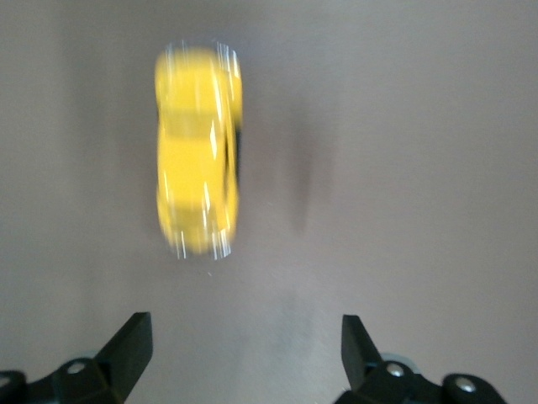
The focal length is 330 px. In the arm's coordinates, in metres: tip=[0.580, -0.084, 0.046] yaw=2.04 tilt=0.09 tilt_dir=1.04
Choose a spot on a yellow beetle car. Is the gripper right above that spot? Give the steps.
Yellow beetle car: pixel (198, 88)
Going straight down, the gripper lands at: (250, 285)
Gap right in the image: about -0.020 m
Gap up in the image: about 0.112 m
Image right, in the arm's axes = (cos(yaw), sin(yaw)) = (cos(2.04), sin(2.04)) = (-0.452, 0.892)
Image up, in the arm's axes = (-sin(yaw), cos(yaw)) = (-0.892, -0.452)
Move = gap right * image right + gap up * image up = -0.020 * (-0.452, 0.892) + 0.112 * (-0.892, -0.452) = (-0.091, -0.068) m
Goal = tip + move = (0.580, -0.084) + (-0.091, -0.068) = (0.489, -0.152) m
Length of the move = sqrt((-0.091)^2 + (-0.068)^2) = 0.114 m
Lined up (within 0.02 m)? 0.114 >= 0.02, so no
